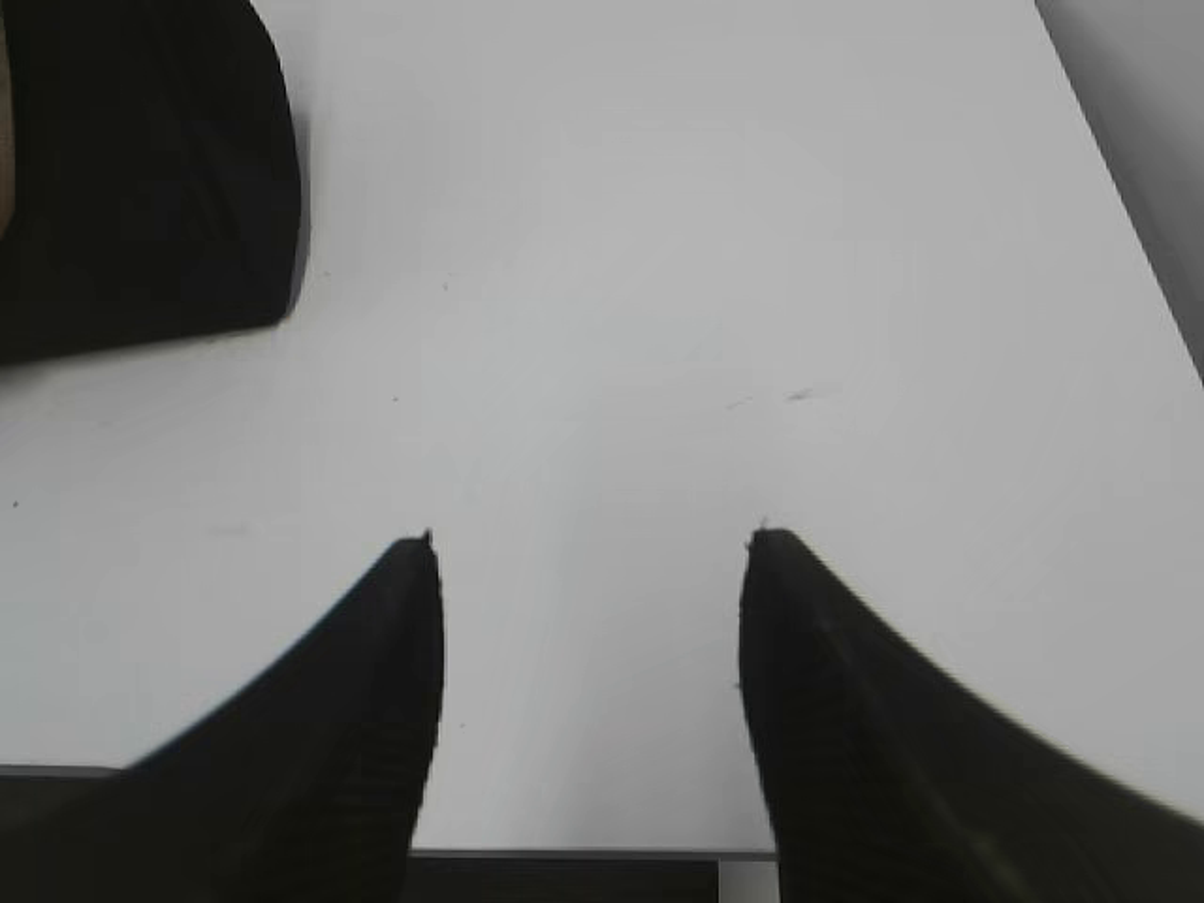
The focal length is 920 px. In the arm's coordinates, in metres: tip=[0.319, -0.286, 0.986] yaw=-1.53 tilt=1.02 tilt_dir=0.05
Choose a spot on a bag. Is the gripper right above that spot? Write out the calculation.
Bag: pixel (157, 221)
Where the gripper would land: (595, 873)
Offset right in the image ≈ -0.172 m
Offset up in the image ≈ 0.227 m
Image right, in the arm's axes = (cos(yaw), sin(yaw)) = (cos(-1.53), sin(-1.53)) = (0.041, -0.999)
Image up, in the arm's axes = (-sin(yaw), cos(yaw)) = (0.999, 0.041)
Move = offset right × image right + offset up × image up = -0.172 × (0.041, -0.999) + 0.227 × (0.999, 0.041) = (0.220, 0.181) m
New position = tip + move = (0.319, -0.286) + (0.220, 0.181) = (0.539, -0.105) m
Length of the move = √(0.220² + 0.181²) = 0.285 m
Lined up (within 0.02 m)? 0.285 ≥ 0.02, so no
